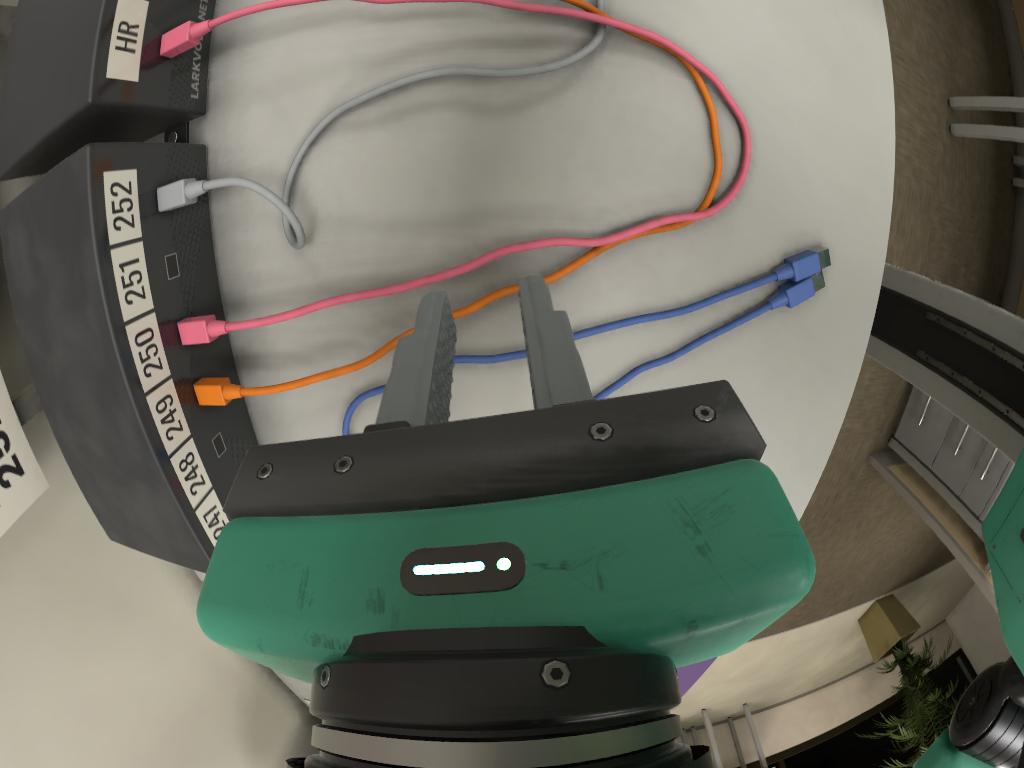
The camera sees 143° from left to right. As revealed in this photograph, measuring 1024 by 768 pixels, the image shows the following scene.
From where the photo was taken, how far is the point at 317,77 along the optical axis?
0.17 m

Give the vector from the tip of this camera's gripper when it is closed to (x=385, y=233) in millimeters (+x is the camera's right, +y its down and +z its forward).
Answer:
(-61, -53, 52)

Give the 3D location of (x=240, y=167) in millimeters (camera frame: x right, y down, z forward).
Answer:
(-168, -134, 190)

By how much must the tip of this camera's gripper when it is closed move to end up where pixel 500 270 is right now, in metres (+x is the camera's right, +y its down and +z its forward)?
(0.004, -0.032, 0.062)

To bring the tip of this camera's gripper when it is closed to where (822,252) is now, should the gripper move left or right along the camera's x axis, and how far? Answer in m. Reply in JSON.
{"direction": "right", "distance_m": 0.211}

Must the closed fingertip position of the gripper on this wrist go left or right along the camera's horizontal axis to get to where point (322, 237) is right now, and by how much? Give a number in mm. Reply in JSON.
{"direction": "left", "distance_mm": 101}

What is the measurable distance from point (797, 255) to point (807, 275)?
14 mm

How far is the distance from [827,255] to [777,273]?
0.145 ft

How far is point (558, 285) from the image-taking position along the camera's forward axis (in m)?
0.23

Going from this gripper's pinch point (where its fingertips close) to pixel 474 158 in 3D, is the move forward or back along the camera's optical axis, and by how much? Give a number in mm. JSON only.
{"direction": "forward", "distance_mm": 35}

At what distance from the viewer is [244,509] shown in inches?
2.74

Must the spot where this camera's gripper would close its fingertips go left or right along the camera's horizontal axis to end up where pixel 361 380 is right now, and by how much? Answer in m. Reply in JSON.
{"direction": "left", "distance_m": 0.087}

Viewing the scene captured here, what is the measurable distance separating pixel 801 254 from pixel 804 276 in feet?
0.05

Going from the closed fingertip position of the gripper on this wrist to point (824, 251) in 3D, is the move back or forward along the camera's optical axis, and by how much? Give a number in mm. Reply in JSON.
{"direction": "forward", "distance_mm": 40}

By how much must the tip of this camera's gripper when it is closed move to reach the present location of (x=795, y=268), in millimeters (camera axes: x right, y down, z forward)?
(187, -40, 45)

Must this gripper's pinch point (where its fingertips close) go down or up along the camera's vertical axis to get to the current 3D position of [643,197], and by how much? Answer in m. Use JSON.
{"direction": "up", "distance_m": 0.072}

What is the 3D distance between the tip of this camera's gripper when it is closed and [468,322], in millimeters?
77

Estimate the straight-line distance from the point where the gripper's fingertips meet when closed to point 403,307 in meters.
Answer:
0.09

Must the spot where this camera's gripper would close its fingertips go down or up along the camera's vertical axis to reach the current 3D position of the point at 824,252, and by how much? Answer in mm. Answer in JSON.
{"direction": "up", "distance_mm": 54}

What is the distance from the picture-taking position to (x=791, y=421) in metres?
0.27
